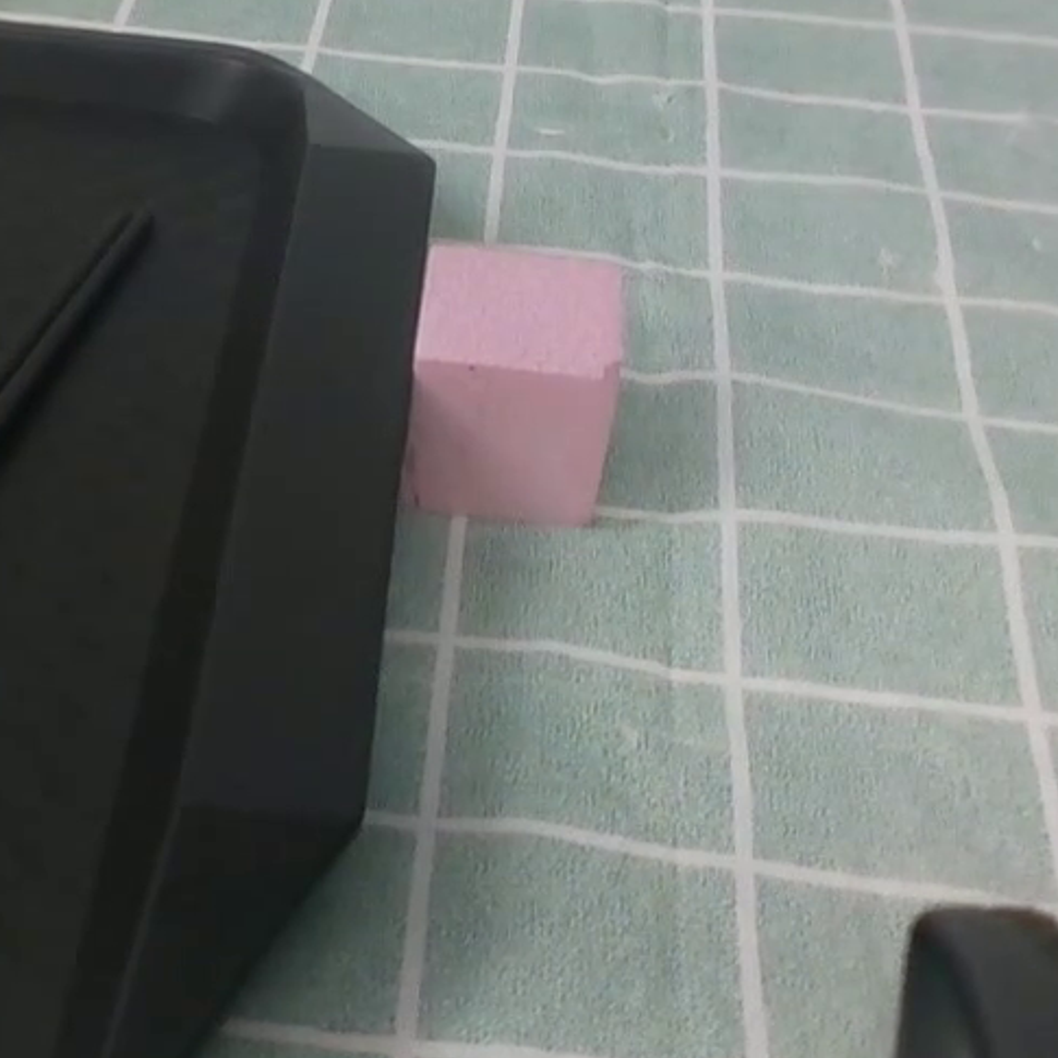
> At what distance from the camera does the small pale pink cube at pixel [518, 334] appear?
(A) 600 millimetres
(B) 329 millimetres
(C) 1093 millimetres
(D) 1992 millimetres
(B)
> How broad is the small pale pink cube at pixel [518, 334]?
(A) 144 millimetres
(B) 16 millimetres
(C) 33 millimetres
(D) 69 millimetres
(C)
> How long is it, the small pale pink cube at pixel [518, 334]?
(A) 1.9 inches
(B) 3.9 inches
(A)
